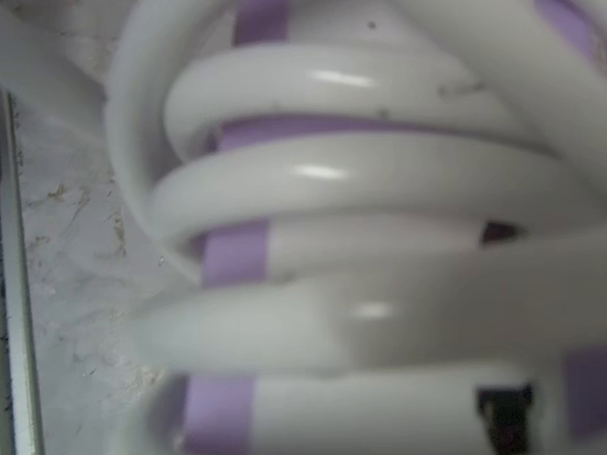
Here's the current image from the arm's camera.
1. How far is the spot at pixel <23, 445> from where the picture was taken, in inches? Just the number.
12.5
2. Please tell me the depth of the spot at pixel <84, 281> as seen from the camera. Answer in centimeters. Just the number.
34.9
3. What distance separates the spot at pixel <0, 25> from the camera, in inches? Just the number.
3.1
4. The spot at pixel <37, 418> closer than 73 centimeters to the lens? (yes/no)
yes
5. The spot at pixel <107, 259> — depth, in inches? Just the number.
13.9
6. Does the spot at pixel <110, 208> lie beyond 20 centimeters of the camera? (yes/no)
yes
